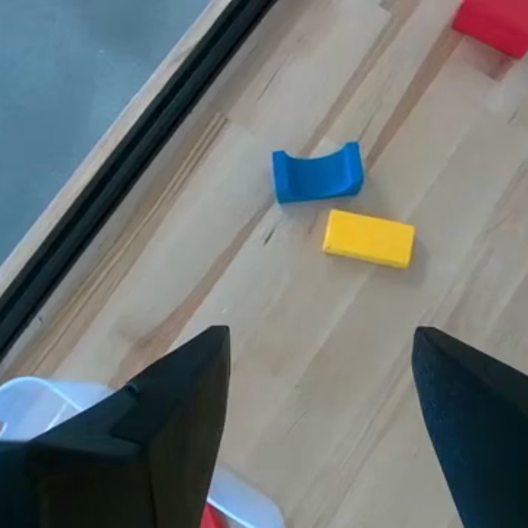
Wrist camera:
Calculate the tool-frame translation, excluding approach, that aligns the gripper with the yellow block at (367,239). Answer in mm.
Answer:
The gripper should go 46 mm right and 40 mm down.
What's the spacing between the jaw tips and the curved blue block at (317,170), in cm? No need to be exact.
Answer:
25 cm, roughly.
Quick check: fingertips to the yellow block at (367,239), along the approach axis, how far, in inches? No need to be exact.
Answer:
9 in forward.
